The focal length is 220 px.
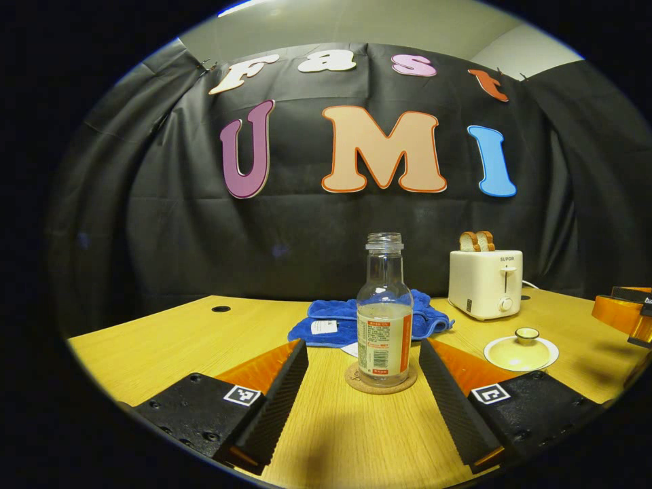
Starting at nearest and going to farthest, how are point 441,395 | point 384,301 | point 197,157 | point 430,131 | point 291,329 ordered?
1. point 441,395
2. point 384,301
3. point 291,329
4. point 430,131
5. point 197,157

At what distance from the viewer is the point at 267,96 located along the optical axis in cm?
57.6

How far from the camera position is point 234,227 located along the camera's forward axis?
2.005 ft

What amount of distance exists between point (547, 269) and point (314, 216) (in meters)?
0.778

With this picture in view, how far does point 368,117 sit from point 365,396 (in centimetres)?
68.7

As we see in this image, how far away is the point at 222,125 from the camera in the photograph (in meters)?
0.602

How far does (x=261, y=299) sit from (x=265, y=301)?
25mm

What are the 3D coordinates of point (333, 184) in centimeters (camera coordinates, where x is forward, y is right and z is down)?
(53.6, 1.6, -17.4)

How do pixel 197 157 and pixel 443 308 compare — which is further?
pixel 197 157

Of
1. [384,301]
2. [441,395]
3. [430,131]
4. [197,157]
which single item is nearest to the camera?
[441,395]

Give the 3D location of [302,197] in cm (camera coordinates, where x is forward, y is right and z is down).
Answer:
(55.8, -6.4, -14.0)

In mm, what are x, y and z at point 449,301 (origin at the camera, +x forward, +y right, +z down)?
(474, 311, 167)

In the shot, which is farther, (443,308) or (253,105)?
(253,105)

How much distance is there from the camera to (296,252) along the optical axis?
57.3 centimetres

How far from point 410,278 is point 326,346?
32.5 centimetres

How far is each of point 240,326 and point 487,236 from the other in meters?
0.588

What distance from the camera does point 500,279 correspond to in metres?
0.303

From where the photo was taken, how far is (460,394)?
0.060m

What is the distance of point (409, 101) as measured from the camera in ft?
1.620

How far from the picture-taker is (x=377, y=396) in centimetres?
18.1

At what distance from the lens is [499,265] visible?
30.4 cm

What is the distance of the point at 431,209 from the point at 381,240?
1.282 ft

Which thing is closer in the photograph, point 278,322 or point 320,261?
point 278,322
